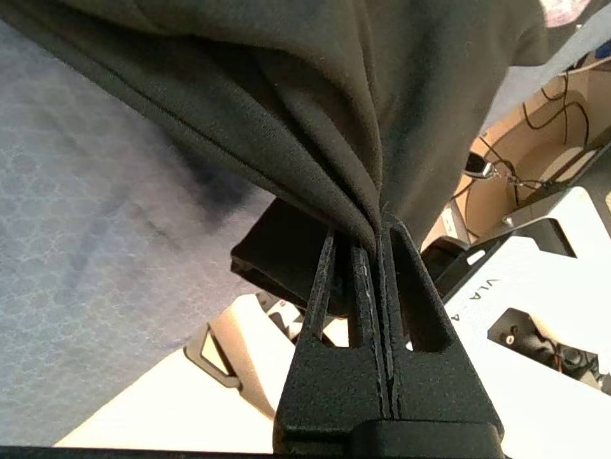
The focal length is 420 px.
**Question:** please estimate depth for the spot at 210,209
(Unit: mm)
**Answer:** 187

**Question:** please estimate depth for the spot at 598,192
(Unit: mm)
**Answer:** 430

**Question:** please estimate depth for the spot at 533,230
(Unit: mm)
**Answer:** 422

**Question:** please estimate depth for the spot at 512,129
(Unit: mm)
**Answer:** 1132

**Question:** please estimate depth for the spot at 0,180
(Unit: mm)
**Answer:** 145

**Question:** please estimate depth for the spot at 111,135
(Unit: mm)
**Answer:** 155

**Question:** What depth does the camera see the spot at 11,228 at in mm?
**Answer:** 153

